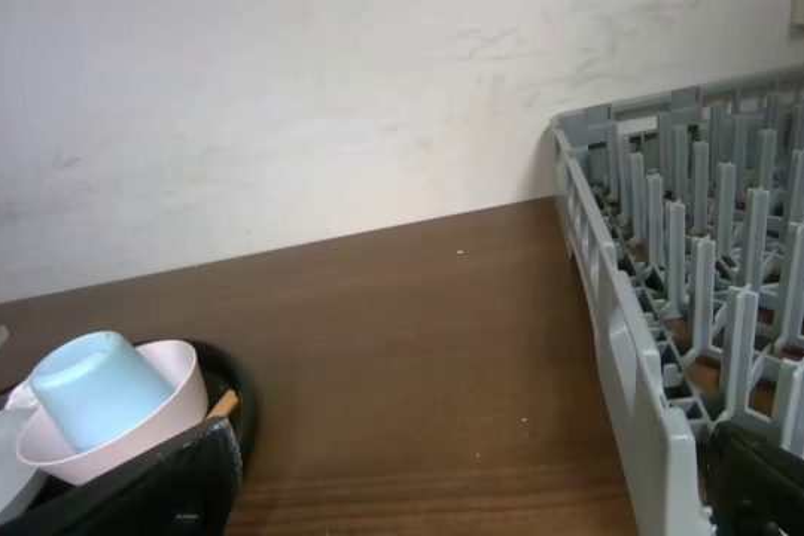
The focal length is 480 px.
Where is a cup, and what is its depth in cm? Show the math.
Location: (100, 387)
Edge pixels: (69, 343), (130, 429)
Size in the image = sqrt((130 - 69)^2 + (429 - 343)^2) = 105 px
True size ≈ 7.3 cm
Depth = focal length * true size / size in the image = 480 * 7.3 / 105 = 33.4 cm
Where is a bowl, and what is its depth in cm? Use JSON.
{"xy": [43, 448], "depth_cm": 32.7}
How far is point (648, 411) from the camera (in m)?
0.199
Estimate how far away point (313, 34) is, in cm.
52.9
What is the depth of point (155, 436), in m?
0.327
